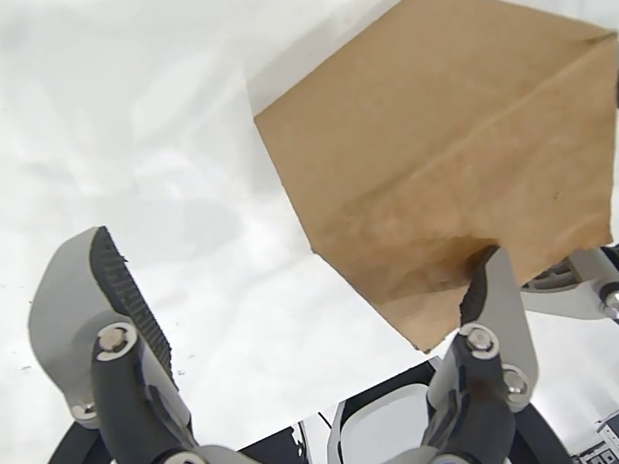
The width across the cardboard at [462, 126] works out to 3.4 inches.
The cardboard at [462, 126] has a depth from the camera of 3.5 inches.
